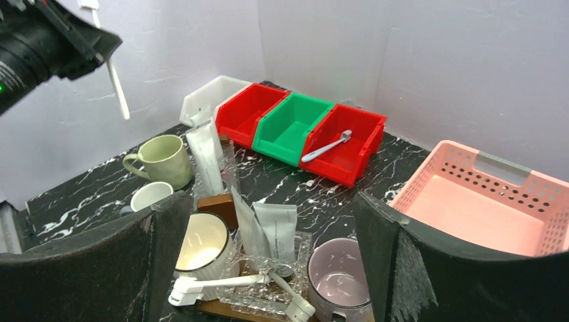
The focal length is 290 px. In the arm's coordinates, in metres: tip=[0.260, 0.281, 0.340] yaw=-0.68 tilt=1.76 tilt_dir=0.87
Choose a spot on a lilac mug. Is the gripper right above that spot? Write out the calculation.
Lilac mug: at (338, 292)
Going straight down, the gripper lands: below the picture
Offset right in the picture ≈ 0.060 m
Offset up in the picture ≈ 0.091 m
Picture right, in the arm's axes = (cos(yaw), sin(yaw)) = (cos(-0.68), sin(-0.68)) = (0.778, -0.629)
Picture up, in the arm's axes = (-sin(yaw), cos(yaw)) = (0.629, 0.778)
Move = offset right × picture right + offset up × picture up = 0.060 × (0.778, -0.629) + 0.091 × (0.629, 0.778) = (0.104, 0.033) m
New position = tip + move = (0.260, 0.281) + (0.104, 0.033) = (0.364, 0.314) m
Distance to move = √(0.104² + 0.033²) = 0.109 m
Lined up (within 0.02 m)? 0.109 ≥ 0.02, so no
